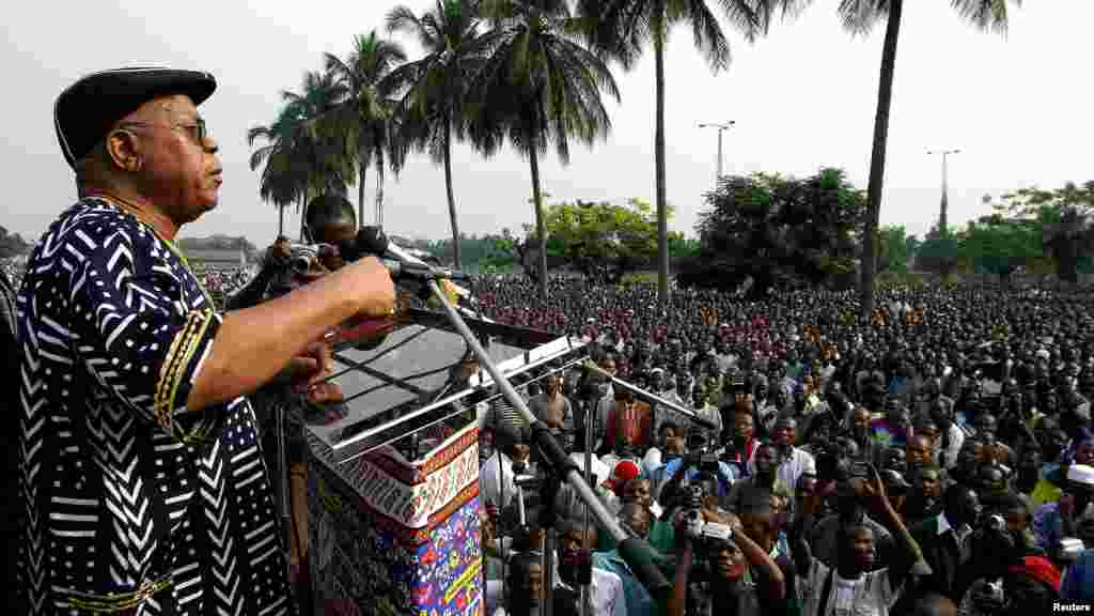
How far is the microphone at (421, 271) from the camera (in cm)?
138.1
